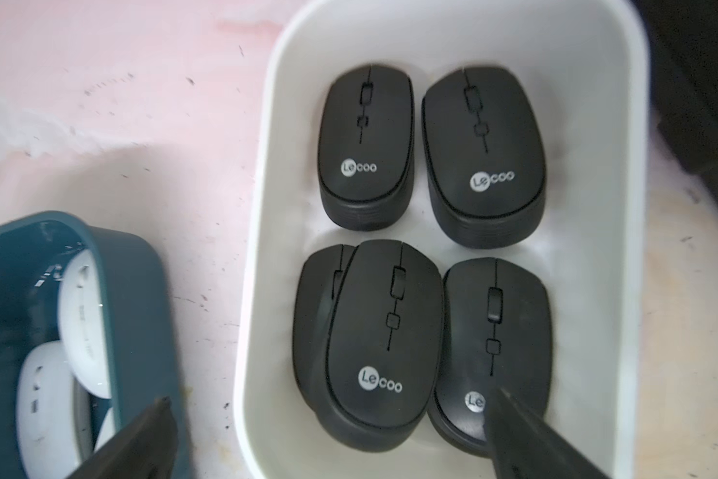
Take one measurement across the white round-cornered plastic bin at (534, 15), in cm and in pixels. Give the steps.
True size ≈ 16.3 cm
Opposite edges: (250, 232), (642, 248)
Size in pixels = √((642 − 250)² + (248 − 232)²) = 392 px
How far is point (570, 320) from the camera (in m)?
0.162
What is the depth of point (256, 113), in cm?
24.6
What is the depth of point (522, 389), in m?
0.159
